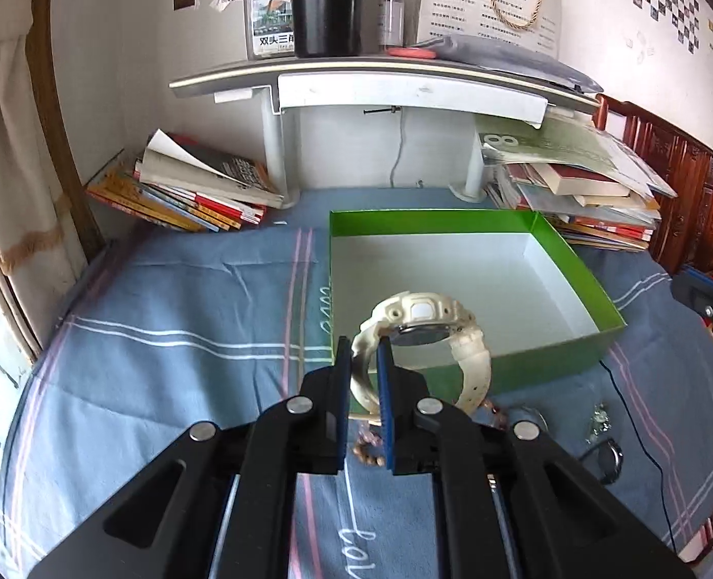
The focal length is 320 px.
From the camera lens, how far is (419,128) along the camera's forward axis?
0.508m

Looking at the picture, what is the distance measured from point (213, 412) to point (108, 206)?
402 millimetres

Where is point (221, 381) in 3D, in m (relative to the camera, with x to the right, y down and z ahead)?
(-0.127, 0.088, 0.268)

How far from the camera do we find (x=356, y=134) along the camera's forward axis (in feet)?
1.677

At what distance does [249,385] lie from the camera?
0.270 meters

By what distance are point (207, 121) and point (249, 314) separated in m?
0.374

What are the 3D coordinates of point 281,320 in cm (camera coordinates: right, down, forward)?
(-7.9, 3.3, 32.5)

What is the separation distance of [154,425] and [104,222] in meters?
0.365

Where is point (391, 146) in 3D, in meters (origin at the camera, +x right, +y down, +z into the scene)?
(0.063, -0.261, 0.531)

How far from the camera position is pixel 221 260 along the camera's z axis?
1.293ft

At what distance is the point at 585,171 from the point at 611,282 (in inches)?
6.61

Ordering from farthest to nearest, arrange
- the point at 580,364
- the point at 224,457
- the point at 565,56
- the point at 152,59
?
the point at 565,56 > the point at 152,59 > the point at 580,364 > the point at 224,457

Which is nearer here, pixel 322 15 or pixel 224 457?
pixel 224 457

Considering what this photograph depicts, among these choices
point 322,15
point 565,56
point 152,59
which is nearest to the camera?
point 322,15

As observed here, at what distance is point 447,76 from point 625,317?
372mm

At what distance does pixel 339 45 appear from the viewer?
221 millimetres

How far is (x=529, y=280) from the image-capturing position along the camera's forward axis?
36.8 cm

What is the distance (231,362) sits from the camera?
287 millimetres

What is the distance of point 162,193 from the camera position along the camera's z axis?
0.381 m

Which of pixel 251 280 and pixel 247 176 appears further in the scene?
pixel 247 176

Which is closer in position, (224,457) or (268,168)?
(224,457)

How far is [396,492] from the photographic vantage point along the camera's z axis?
0.203 metres

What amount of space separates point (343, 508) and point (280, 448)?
184mm
